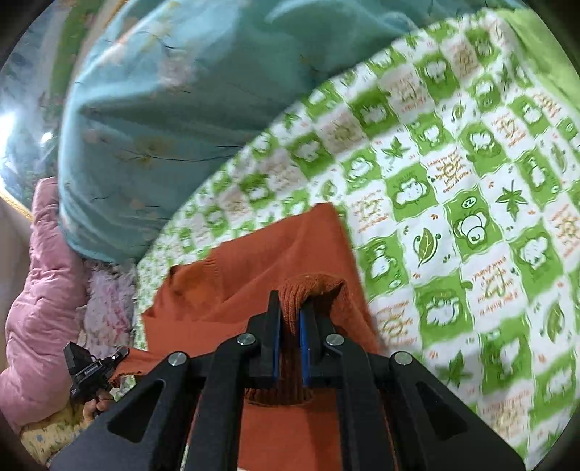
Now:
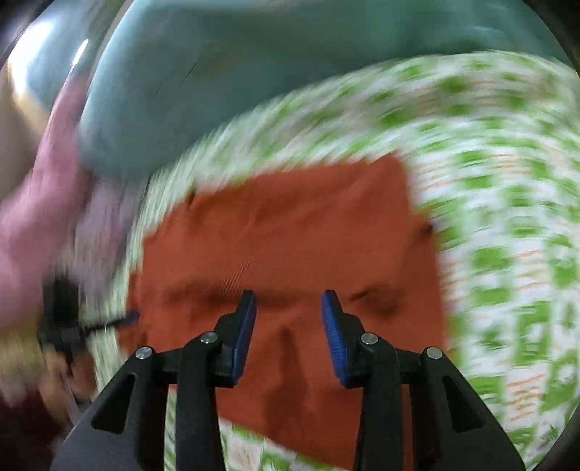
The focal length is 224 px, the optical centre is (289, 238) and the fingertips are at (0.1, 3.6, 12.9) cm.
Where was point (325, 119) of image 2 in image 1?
[255, 186]
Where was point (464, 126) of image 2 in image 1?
[394, 141]
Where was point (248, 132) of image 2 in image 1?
[198, 217]
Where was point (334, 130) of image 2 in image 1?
[267, 193]
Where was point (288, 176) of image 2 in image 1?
[241, 241]
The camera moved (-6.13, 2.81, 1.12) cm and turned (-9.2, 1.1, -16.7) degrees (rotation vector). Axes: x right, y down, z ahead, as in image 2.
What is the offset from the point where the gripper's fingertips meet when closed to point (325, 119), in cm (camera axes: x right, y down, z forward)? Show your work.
Match in image 1: (255, 186)
Lens distortion: too large to triangulate
Depth: about 23.4 cm
Right of the camera: about 4.2 cm
Down from the camera: about -14.1 cm
From the fingertips = (right, down, depth) - fingertips = (4.2, -14.1, 23.4) - (0.1, 3.6, 12.9) = (4.1, -17.7, 10.5) cm
Would the fingertips close on that exact spot? no
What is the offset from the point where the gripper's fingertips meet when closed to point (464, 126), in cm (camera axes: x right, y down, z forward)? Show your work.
Match in image 1: (394, 141)
Lens distortion: too large to triangulate
Depth: about 15.6 cm
Right of the camera: about 18.4 cm
Down from the camera: about -11.7 cm
From the fingertips = (right, down, depth) - fingertips = (18.4, -11.7, 15.6) - (0.1, 3.6, 12.9) = (18.3, -15.3, 2.7) cm
Would the fingertips close on that exact spot? no
